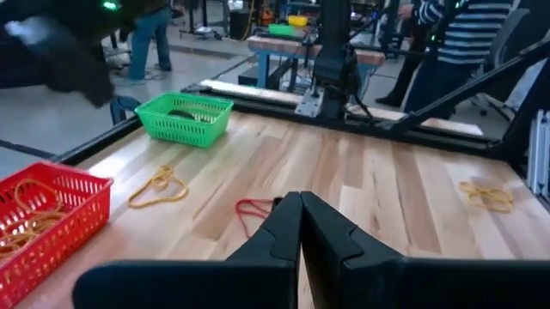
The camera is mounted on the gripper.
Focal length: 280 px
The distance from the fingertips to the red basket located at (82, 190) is 337 mm.
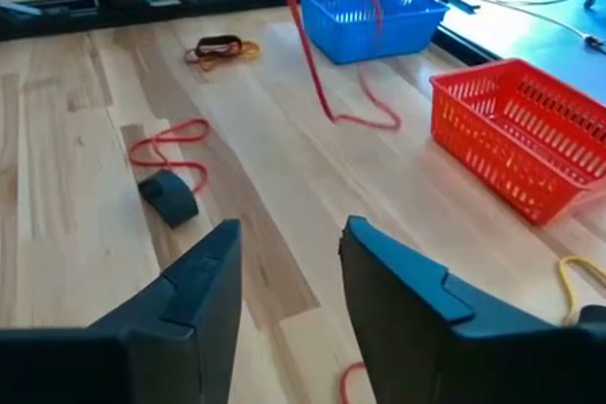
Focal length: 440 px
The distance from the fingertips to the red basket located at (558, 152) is 384 mm.
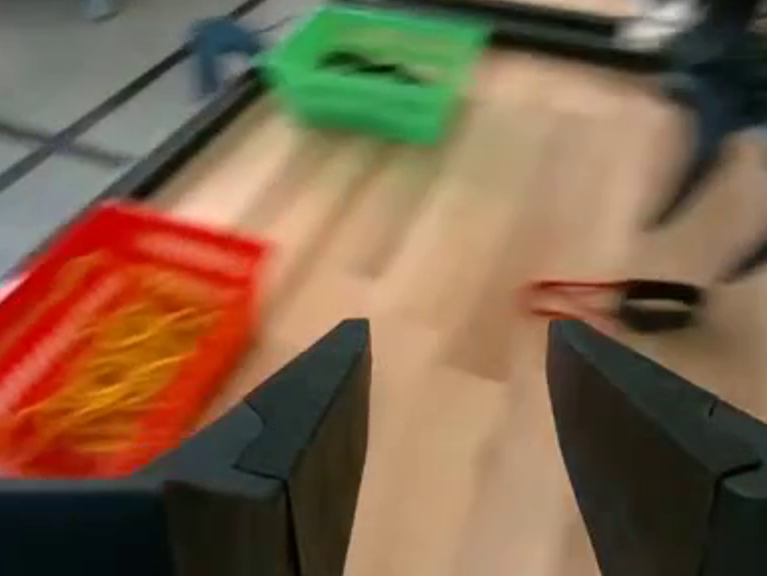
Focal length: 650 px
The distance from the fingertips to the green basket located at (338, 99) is 413 mm.
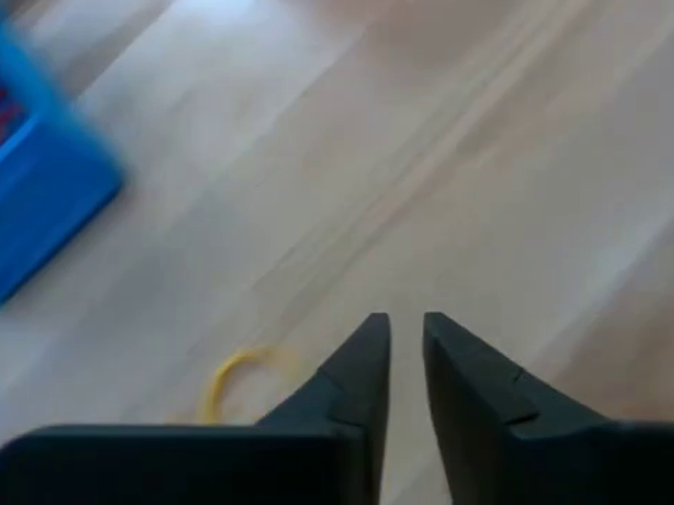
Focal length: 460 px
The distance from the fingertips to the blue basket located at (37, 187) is 147 mm.
